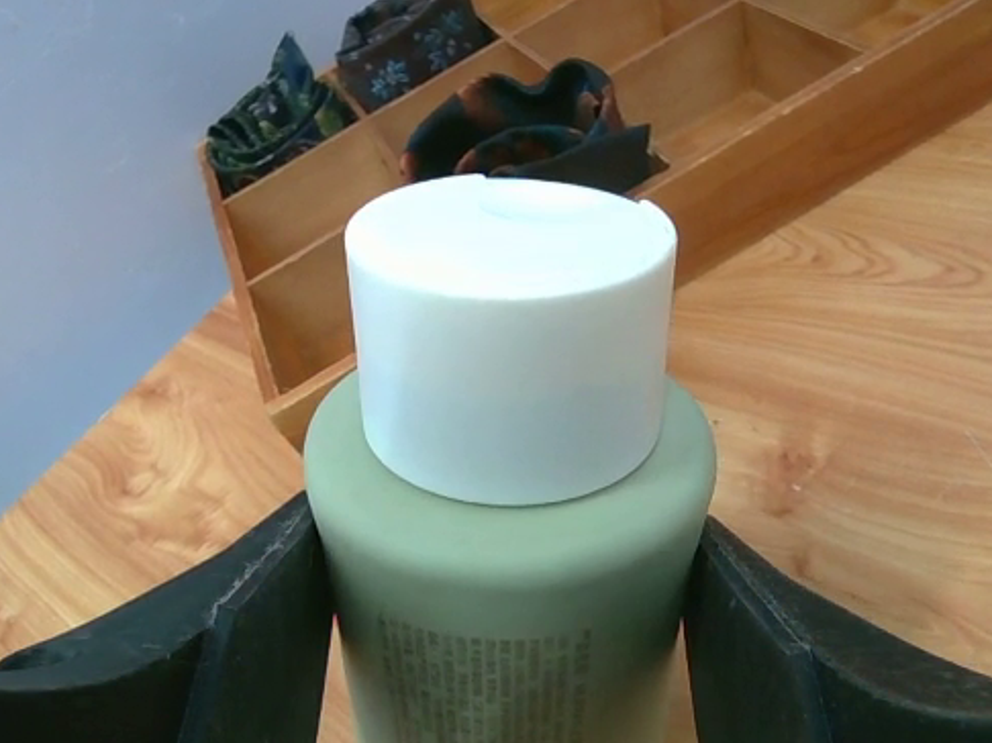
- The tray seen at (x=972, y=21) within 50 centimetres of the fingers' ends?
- yes
